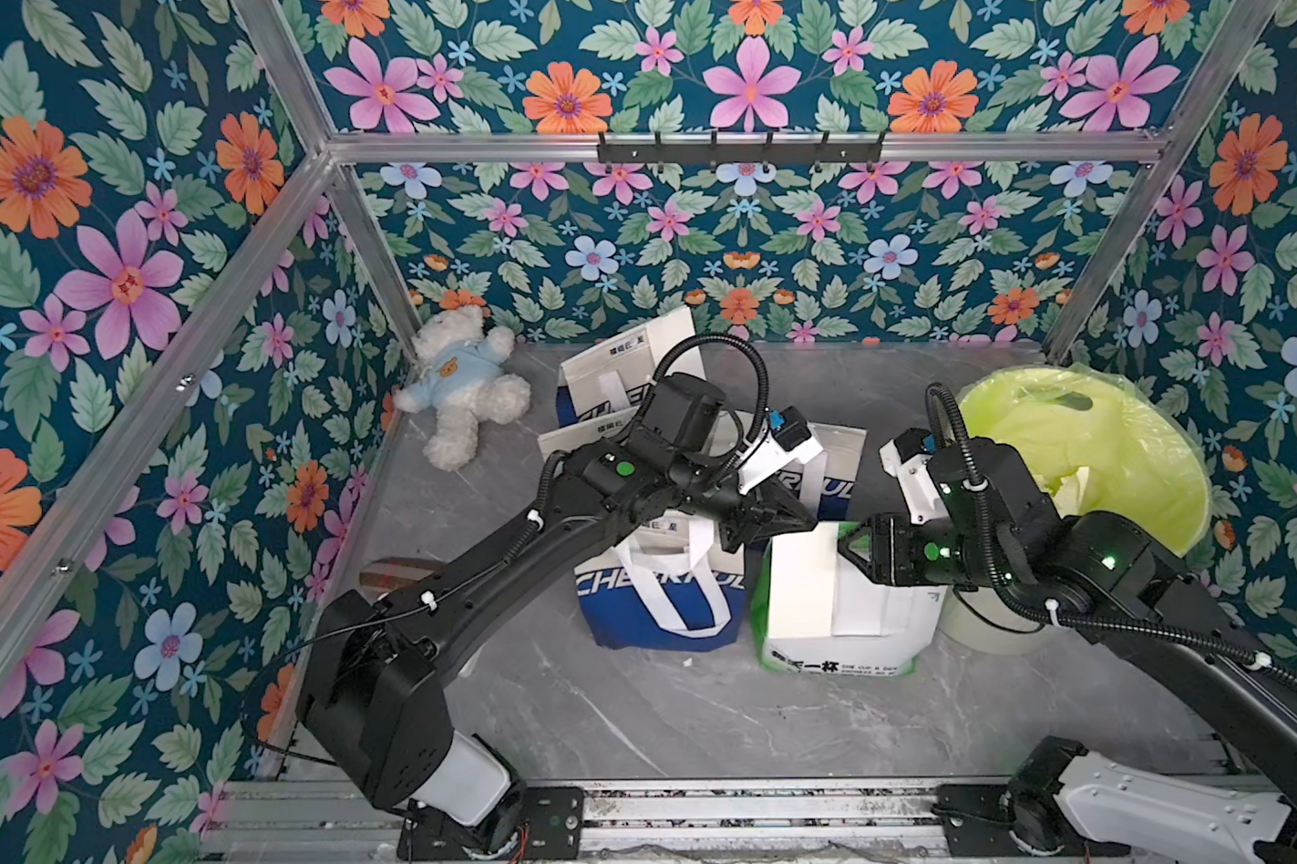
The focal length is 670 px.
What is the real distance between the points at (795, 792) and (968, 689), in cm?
25.7
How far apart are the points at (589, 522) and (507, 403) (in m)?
0.52
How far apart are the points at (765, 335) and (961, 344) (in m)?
0.38
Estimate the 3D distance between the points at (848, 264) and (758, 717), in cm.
71.9
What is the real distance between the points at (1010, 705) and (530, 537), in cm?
67.9
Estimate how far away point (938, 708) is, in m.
0.84
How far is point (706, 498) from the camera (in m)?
0.65
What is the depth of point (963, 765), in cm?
79.7
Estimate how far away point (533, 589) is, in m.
0.51
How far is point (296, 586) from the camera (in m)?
0.92
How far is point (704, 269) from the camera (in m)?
1.14
